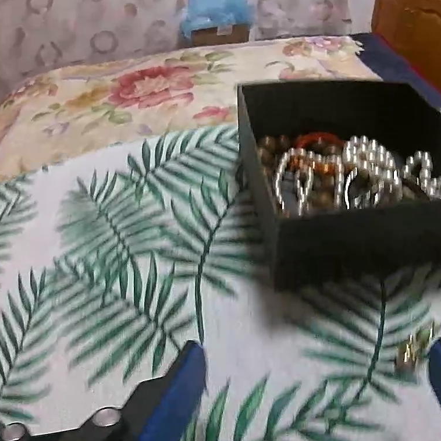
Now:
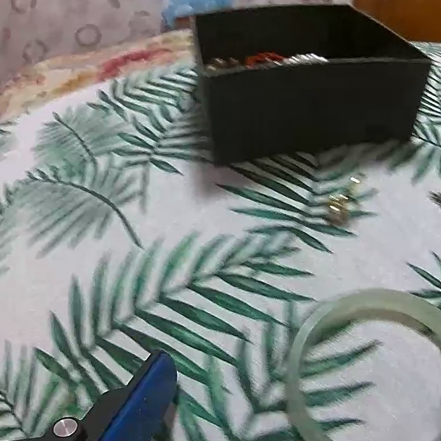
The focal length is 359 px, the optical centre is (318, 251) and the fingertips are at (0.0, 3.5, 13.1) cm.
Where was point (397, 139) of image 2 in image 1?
out of view
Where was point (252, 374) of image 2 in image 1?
out of view
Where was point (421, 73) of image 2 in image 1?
out of view
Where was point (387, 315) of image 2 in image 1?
out of view
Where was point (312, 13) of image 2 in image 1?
[364, 91]
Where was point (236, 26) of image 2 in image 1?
[285, 99]
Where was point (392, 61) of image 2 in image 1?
out of view
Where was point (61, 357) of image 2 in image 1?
out of view
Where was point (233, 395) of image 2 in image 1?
out of view
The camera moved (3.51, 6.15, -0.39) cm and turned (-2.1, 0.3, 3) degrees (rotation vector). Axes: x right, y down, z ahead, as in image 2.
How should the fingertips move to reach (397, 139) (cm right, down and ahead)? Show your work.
In image 1: out of view, so can't triangulate
Estimated depth: about 21.5 cm
Right of the camera: about 5.0 cm
Down from the camera: about -7.1 cm
From the fingertips = (right, down, depth) - fingertips = (5.0, -7.1, 21.5) - (0.0, 3.5, 13.1) = (5.0, -10.6, 8.4) cm
Between the fingers? no
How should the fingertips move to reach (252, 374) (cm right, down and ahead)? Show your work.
In image 1: out of view, so can't triangulate
Estimated depth: about 12.2 cm
Right of the camera: about -2.4 cm
Down from the camera: about 4.4 cm
From the fingertips = (right, down, depth) - fingertips = (-2.4, 4.4, 12.2) - (0.0, 3.5, 13.1) = (-2.4, 0.9, -0.9) cm
Between the fingers? maybe
